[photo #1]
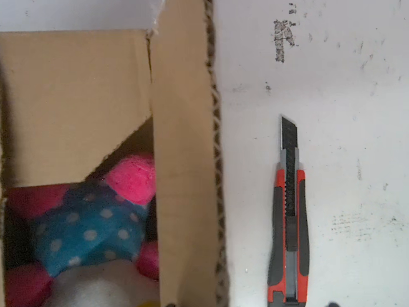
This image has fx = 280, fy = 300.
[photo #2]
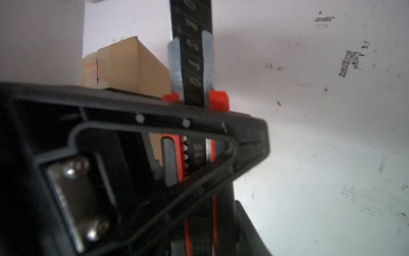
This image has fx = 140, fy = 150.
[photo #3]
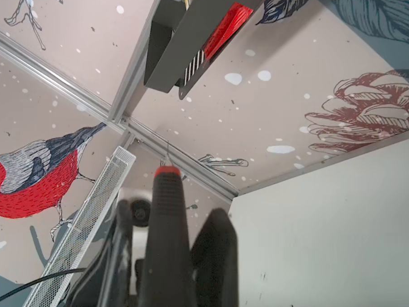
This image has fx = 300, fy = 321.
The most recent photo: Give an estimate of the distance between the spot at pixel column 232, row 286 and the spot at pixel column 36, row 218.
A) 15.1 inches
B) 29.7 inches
B) 29.7 inches
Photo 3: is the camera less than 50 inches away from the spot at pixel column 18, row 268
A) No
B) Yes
B) Yes
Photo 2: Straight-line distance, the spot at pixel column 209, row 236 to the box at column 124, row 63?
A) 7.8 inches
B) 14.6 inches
A) 7.8 inches
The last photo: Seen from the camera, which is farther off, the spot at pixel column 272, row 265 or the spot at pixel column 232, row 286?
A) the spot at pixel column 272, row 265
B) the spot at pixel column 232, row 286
A) the spot at pixel column 272, row 265
